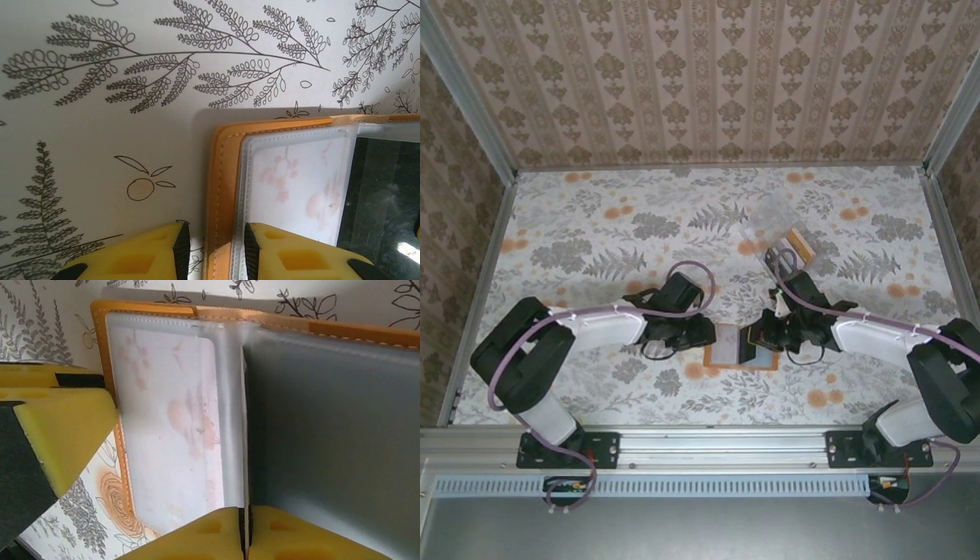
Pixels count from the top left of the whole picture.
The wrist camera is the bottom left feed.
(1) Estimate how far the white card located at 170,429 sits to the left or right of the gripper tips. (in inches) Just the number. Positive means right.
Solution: -1.0
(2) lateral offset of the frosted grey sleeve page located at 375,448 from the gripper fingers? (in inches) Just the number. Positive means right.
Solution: 1.2
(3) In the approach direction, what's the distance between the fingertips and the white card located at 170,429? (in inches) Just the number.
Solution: 1.9
